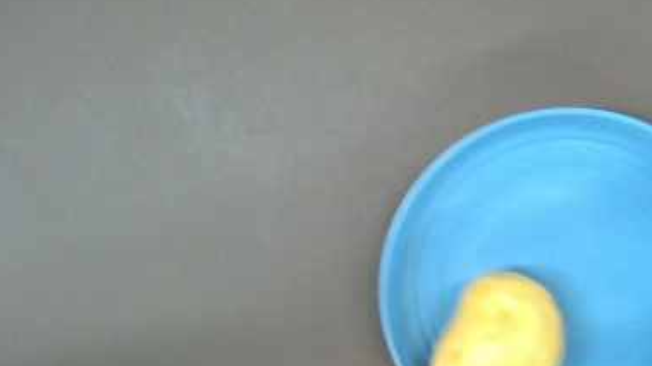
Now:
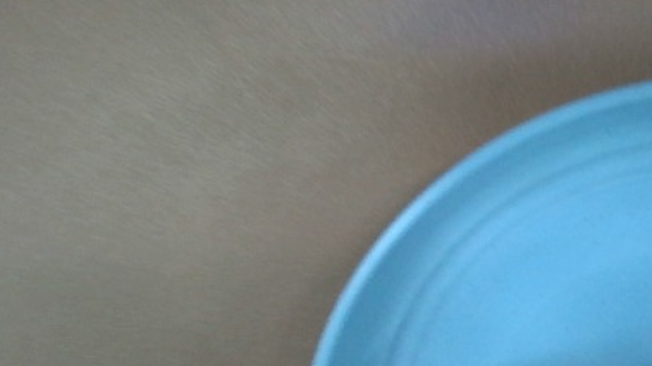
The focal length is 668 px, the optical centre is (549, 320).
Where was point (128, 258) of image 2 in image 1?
[300, 179]
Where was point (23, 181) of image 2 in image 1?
[257, 139]
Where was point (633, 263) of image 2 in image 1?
[543, 195]
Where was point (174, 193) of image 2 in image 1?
[327, 148]
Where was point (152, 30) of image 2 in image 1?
[327, 73]
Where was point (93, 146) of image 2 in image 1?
[292, 124]
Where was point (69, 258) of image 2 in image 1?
[272, 177]
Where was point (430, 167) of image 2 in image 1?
[449, 143]
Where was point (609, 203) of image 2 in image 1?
[531, 164]
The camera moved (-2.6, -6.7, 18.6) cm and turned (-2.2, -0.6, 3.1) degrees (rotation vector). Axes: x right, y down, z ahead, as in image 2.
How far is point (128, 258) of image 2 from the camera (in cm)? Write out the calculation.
Same point in image 1: (300, 179)
Lens distortion: small
Corrected for the turn = (300, 179) rotated by (2.2, 0.6, -3.1) degrees = (298, 166)
Parallax in x = 298 - 128 = 170 px
Pixels from centre = 298 - 549 = -251 px
Depth = (focal length * move right - pixels from centre * move ahead) / parallax = (668 * (-2.6) - (-251) * 18.6) / 170 = (-1736.8 - (-4668.6)) / 170 = 2931.8 / 170 = 17.2 cm
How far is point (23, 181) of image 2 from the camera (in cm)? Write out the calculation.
Same point in image 1: (257, 139)
Lens distortion: too large to triangulate
Depth: about 16.7 cm
